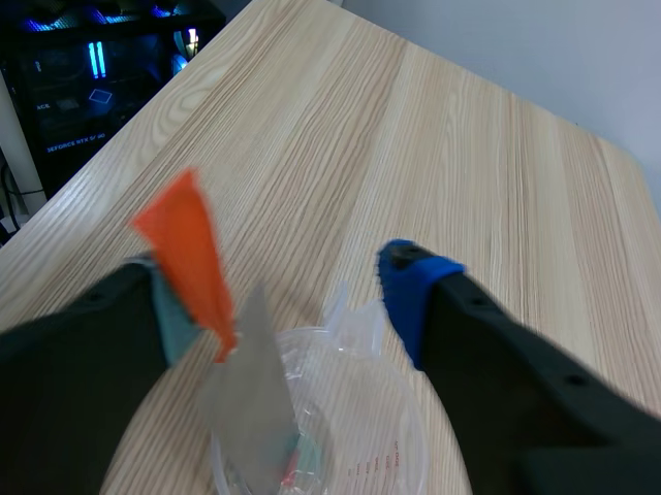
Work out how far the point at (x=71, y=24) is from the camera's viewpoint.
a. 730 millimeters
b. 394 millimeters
a. 730 millimeters
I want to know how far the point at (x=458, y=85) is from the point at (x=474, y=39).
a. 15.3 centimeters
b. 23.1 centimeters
b. 23.1 centimeters
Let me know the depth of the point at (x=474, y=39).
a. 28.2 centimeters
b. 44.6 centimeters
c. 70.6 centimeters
c. 70.6 centimeters
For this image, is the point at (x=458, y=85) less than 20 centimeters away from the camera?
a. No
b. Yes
a. No
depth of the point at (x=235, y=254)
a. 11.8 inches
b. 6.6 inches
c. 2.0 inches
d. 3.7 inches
a. 11.8 inches
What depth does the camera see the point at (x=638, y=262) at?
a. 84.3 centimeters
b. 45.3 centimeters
b. 45.3 centimeters
